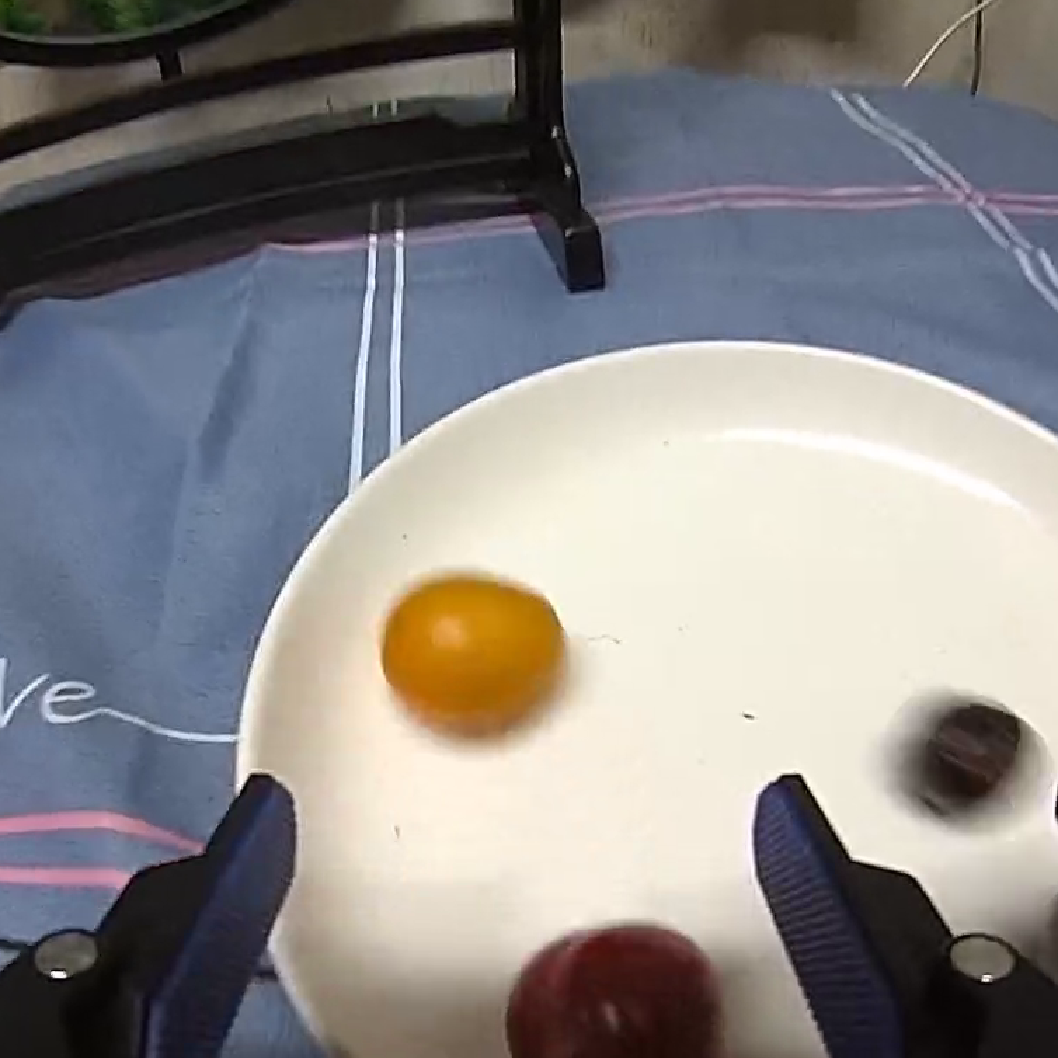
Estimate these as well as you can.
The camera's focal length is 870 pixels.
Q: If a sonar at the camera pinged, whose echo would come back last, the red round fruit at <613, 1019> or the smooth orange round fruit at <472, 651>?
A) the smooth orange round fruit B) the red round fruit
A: A
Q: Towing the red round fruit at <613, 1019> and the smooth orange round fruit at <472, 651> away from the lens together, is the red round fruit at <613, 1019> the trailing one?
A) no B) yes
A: B
